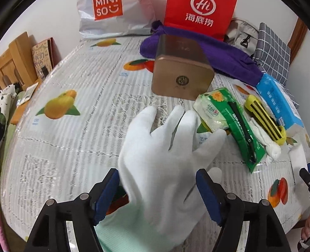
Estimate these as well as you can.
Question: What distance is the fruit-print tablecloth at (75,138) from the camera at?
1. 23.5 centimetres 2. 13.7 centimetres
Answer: 2

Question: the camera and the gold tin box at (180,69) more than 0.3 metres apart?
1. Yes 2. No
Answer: 2

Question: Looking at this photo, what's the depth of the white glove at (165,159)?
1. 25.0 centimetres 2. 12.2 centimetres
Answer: 2

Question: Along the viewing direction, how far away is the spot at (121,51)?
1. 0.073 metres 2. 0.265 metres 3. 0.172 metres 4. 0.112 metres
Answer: 2

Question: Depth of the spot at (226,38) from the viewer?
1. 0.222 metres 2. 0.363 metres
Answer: 2

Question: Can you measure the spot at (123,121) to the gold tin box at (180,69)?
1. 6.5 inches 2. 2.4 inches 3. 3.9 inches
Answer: 3

